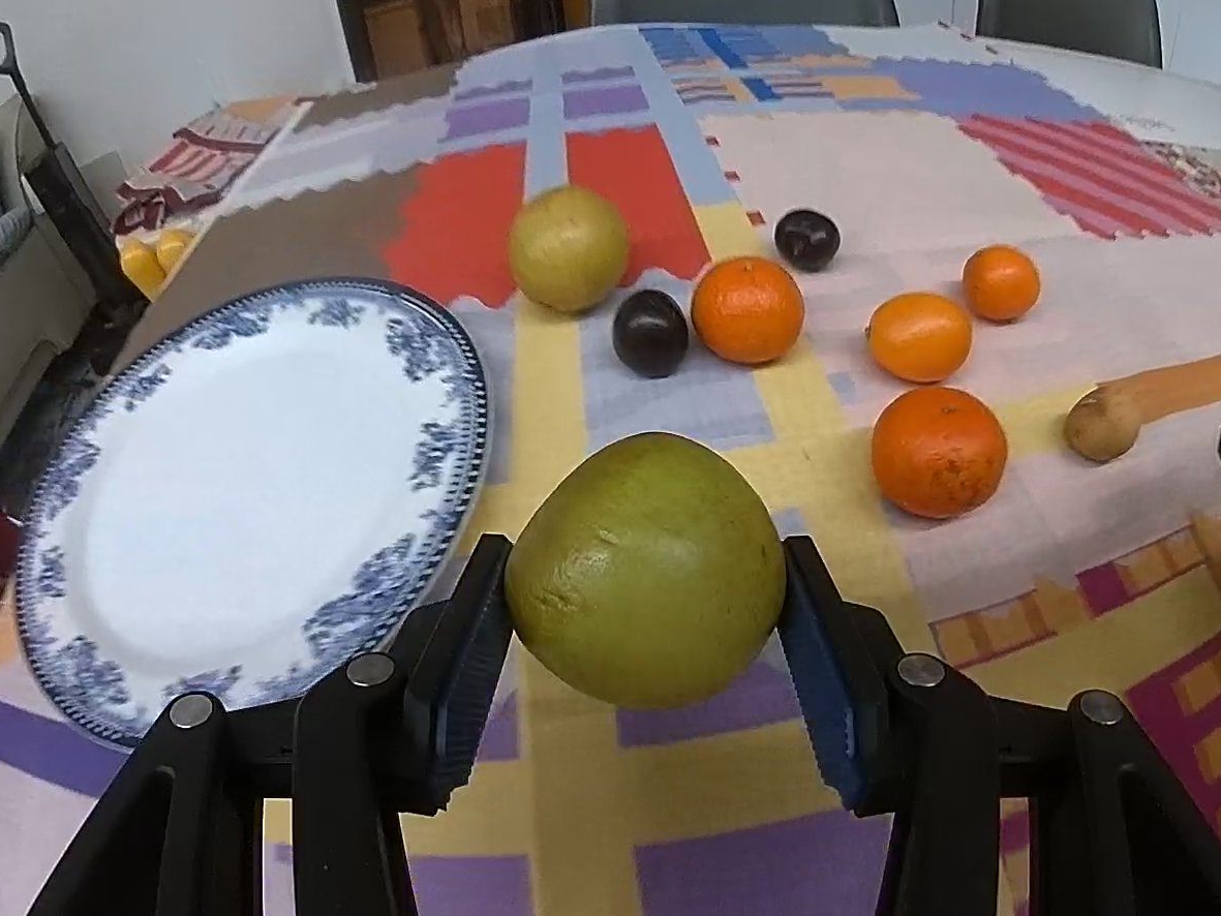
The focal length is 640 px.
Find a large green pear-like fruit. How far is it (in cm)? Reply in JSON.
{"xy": [647, 576], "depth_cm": 8.8}
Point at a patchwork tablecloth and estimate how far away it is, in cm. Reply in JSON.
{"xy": [859, 183], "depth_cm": 32.3}
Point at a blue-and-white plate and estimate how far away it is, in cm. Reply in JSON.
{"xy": [239, 493], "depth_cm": 19.2}
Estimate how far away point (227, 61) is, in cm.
120.0
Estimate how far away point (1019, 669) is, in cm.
13.8
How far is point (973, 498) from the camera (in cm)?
15.6
